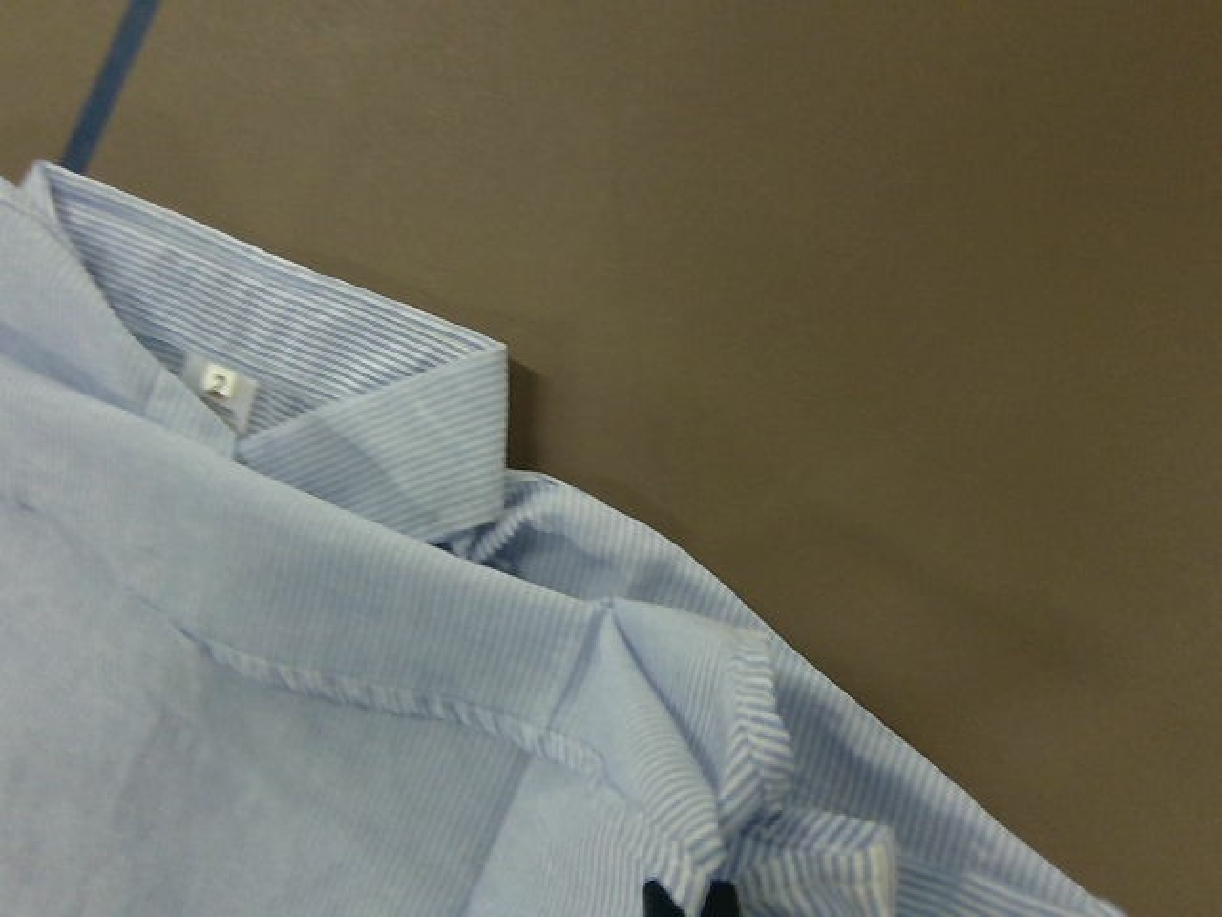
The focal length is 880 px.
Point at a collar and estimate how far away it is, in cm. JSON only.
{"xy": [379, 396], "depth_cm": 24.6}
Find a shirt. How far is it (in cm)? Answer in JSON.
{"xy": [333, 663], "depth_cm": 24.1}
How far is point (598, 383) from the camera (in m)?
0.246
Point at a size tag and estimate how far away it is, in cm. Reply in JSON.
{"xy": [218, 383], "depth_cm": 26.3}
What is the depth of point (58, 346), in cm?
26.1
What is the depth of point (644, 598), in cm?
24.0
